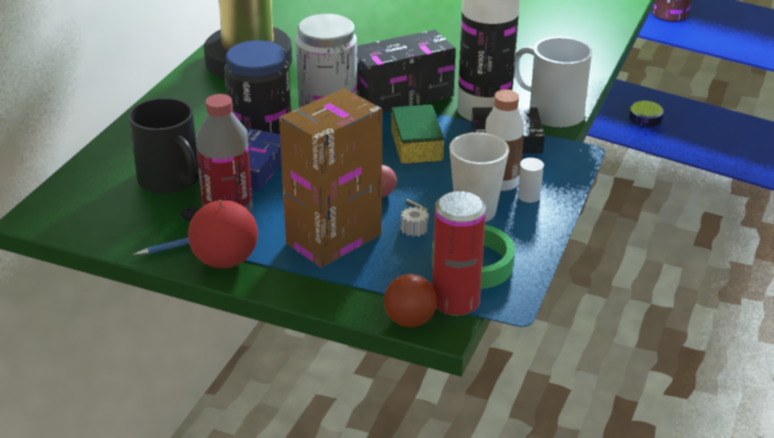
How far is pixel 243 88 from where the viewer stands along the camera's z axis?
156.0 centimetres

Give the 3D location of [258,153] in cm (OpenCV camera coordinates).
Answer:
(-16.3, -8.3, 153.1)

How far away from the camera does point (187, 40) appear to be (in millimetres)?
1939

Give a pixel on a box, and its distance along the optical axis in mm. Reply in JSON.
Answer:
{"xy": [331, 175], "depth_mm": 1328}

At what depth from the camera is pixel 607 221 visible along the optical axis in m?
2.781

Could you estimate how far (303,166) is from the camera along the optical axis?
4.354 ft

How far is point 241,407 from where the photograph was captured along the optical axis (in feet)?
7.471

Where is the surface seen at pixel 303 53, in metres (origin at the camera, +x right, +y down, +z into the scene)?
(-0.110, -0.218, 1.588)

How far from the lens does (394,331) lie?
129.9cm

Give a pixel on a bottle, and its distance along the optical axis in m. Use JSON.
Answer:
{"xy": [224, 155], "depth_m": 1.405}

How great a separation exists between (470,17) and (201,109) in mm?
399

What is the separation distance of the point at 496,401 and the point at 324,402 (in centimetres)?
32.8

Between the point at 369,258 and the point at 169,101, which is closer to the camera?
the point at 369,258

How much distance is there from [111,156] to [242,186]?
23.8 centimetres

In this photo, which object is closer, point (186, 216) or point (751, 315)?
point (186, 216)

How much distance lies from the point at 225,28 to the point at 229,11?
33 millimetres

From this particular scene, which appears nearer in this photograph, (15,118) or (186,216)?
(186,216)

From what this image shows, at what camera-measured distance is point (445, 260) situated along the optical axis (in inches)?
50.16

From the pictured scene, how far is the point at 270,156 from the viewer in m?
1.528
